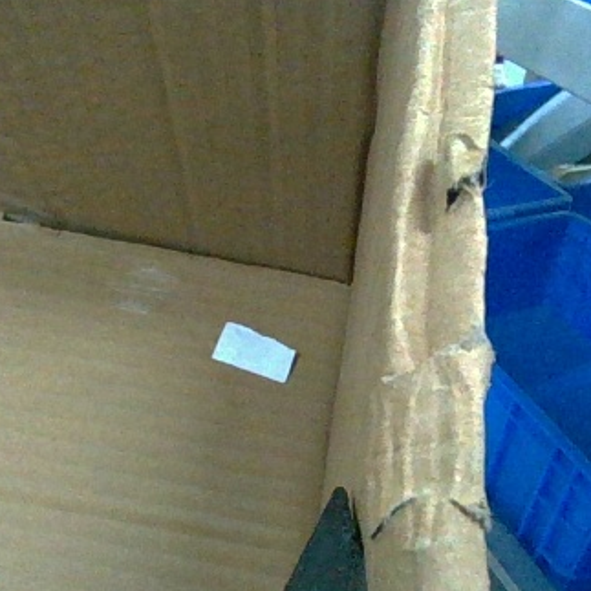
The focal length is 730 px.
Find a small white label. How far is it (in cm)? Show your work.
Pixel: (255, 352)
Endpoints: (218, 339), (293, 365)
Apparent size = sqrt((293 - 218)**2 + (365 - 339)**2) = 79 px
Actual size ~ 3.2 cm
Distance = focal length * actual size / apparent size = 730 * 3.2 / 79 = 29.6 cm
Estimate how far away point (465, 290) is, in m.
0.080
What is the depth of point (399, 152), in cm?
10.0
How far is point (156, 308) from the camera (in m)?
0.299
